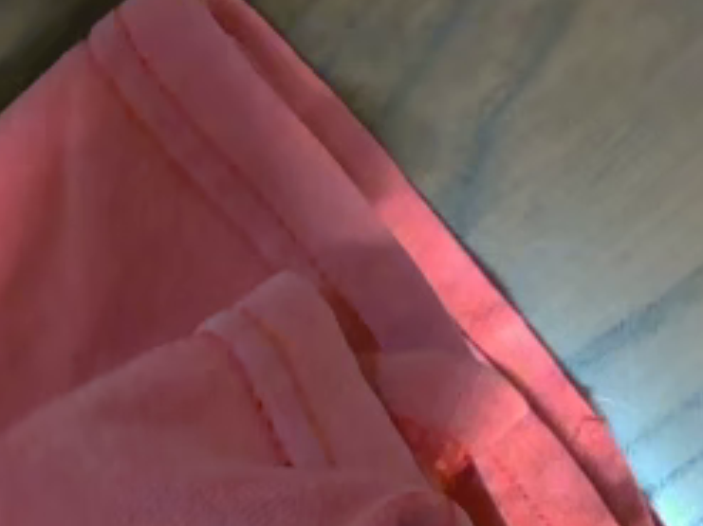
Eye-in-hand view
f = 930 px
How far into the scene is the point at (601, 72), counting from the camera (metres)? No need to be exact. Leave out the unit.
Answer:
0.17
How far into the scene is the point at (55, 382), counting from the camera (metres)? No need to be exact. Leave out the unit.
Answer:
0.18
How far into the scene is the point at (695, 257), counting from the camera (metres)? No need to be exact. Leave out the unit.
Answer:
0.18
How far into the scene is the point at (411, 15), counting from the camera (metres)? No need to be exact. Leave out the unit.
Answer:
0.17
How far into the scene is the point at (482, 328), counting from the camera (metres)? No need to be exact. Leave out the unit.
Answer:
0.18
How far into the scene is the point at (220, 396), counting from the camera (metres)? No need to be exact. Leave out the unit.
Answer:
0.15
